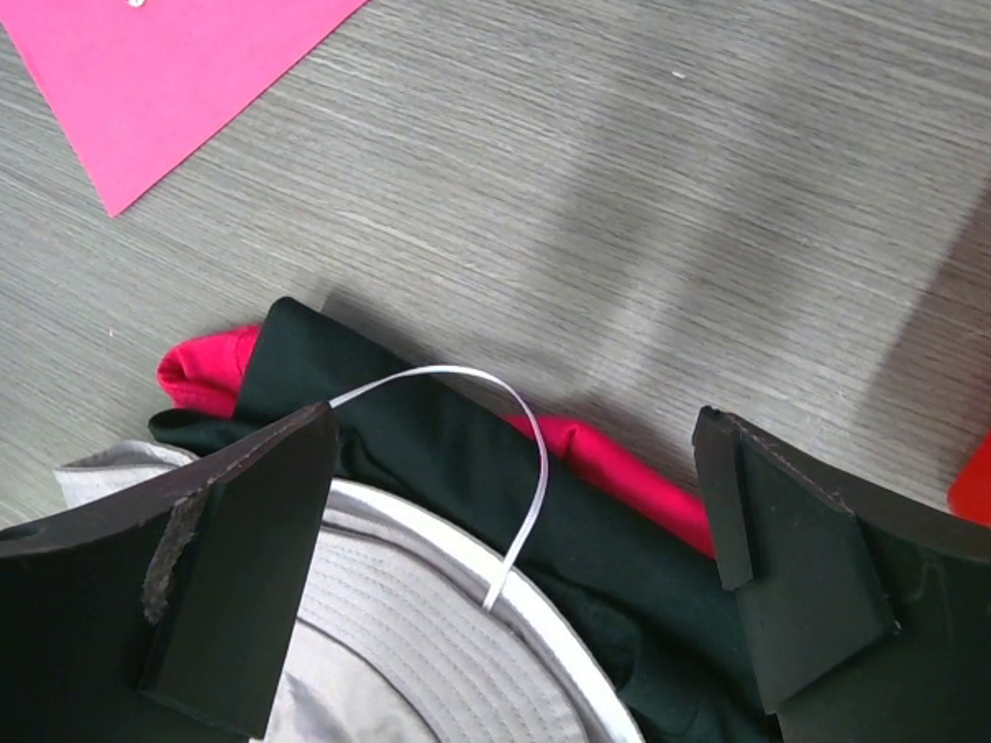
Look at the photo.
How far would the fingers have to move in a straight line to touch the red cloth @ (x=202, y=369) in metres? Tell me briefly.
Straight-line range from the fingertips to the red cloth @ (x=202, y=369): 0.200 metres.
